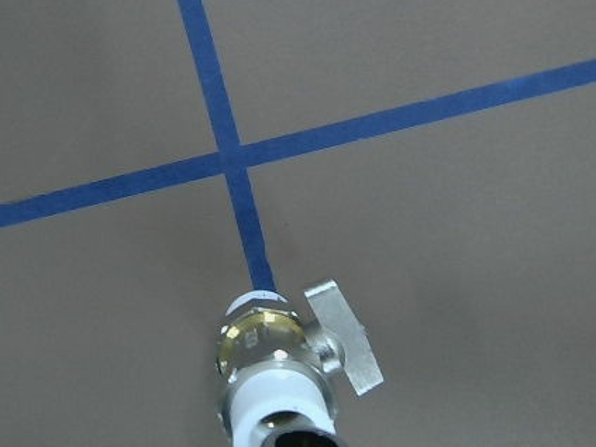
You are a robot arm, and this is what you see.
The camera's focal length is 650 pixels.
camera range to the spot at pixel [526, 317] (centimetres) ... 31.3
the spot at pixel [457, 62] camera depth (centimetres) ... 27.9
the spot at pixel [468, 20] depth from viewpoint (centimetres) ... 27.5
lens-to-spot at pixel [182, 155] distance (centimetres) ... 27.6
